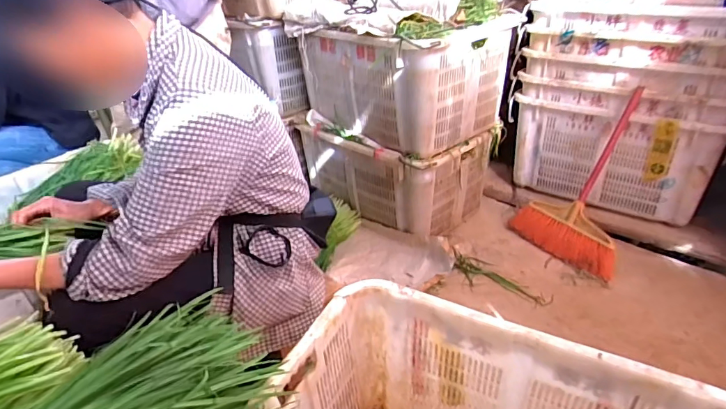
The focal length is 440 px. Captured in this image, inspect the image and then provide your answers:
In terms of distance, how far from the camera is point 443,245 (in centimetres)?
135.7

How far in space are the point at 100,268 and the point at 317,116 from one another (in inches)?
39.16

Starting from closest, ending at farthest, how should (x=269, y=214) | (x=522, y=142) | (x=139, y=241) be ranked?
(x=139, y=241) < (x=269, y=214) < (x=522, y=142)

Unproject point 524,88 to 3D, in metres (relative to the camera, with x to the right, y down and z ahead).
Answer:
(0.564, -0.401, 1.539)

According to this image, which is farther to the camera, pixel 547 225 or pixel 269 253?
pixel 547 225

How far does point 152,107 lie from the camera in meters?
0.678

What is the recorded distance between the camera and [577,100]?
144.9 cm

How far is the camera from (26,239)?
775 millimetres

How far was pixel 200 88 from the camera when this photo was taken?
2.261 feet

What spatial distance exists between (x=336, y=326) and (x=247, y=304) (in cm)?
18.2

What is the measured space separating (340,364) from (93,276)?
0.448 meters

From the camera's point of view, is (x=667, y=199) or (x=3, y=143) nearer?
(x=667, y=199)

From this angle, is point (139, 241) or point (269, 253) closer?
point (139, 241)

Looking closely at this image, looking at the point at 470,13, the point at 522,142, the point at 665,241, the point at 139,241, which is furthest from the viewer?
the point at 522,142

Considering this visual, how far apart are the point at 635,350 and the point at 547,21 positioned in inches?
39.71

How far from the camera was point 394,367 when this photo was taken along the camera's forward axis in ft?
2.972

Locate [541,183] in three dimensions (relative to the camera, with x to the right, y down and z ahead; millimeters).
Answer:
(650, -77, 1608)

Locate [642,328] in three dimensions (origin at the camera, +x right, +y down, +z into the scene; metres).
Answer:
(0.725, 0.321, 1.150)

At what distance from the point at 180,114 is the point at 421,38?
2.209 feet

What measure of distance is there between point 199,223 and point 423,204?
79.3cm

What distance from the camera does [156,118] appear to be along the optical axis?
0.677 metres

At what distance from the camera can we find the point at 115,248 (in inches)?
27.10

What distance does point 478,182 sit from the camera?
5.006 ft
